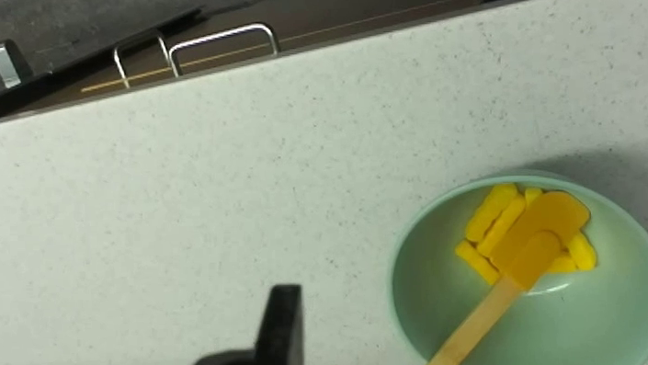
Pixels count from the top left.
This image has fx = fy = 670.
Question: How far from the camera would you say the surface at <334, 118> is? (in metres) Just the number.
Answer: 0.490

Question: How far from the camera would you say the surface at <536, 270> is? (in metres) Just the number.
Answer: 0.439

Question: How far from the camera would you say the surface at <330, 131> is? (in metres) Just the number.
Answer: 0.495

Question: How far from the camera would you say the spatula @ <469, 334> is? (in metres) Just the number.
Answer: 0.432

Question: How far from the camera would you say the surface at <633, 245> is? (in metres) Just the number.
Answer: 0.415

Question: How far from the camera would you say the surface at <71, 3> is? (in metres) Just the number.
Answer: 1.605

